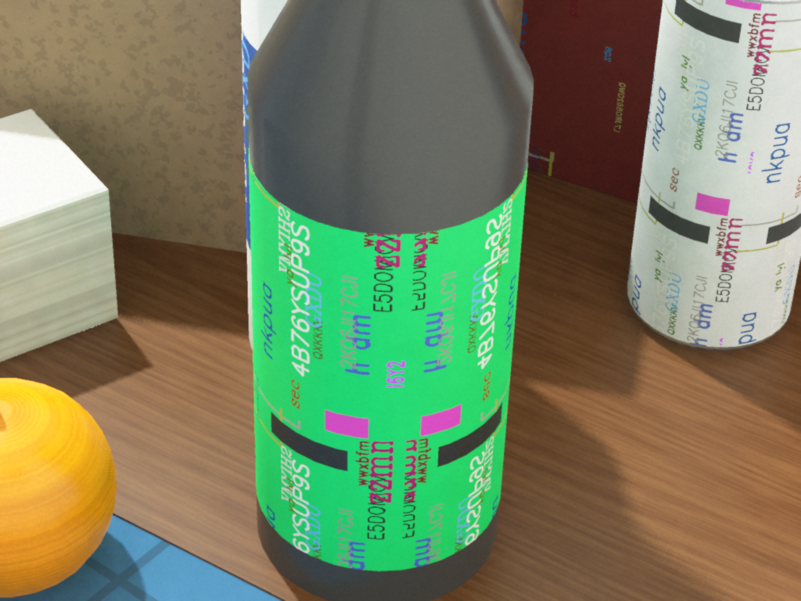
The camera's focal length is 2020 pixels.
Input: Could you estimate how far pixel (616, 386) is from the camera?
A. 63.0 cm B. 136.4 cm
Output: A.
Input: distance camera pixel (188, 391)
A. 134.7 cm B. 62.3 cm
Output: B.
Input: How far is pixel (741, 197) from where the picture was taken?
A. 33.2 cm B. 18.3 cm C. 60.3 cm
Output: C.
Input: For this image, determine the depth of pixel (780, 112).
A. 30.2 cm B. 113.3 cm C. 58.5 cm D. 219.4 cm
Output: C.
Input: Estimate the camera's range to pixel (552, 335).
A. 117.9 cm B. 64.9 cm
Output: B.
